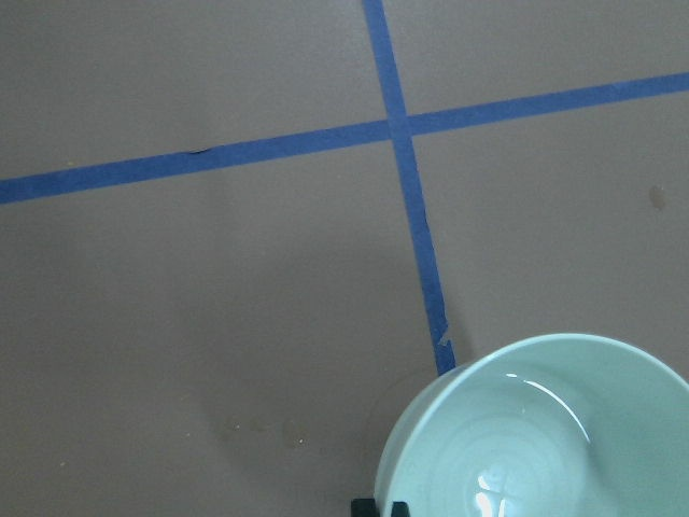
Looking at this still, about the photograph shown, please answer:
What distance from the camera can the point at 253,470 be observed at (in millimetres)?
226

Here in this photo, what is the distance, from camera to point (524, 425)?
227 millimetres

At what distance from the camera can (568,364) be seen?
0.669 feet

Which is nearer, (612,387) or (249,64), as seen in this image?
(612,387)

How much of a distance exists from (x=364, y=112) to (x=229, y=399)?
0.15m

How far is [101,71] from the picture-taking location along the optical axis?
21.7 cm

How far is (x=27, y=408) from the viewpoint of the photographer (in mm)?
209

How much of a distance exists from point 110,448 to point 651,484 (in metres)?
0.23

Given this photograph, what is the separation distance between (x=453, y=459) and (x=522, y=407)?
0.04 m

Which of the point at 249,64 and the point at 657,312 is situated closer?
the point at 249,64

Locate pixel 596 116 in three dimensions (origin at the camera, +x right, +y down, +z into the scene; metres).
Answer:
(0.132, -0.075, 0.261)

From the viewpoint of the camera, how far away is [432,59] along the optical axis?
0.24 meters

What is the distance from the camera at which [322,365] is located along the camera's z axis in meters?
0.23

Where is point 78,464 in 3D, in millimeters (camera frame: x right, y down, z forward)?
(-114, 87, 212)

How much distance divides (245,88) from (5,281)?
0.433 feet

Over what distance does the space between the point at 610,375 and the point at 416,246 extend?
0.10m

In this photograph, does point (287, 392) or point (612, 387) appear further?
point (287, 392)

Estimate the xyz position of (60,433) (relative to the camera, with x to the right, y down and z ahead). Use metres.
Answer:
(-0.120, 0.073, 0.211)

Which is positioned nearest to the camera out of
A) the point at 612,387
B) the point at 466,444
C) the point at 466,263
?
the point at 612,387

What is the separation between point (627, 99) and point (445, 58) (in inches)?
4.05

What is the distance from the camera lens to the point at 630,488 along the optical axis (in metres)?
0.21

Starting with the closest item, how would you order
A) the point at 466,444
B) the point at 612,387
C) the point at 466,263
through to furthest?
the point at 612,387 < the point at 466,444 < the point at 466,263

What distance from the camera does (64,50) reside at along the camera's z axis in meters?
0.21
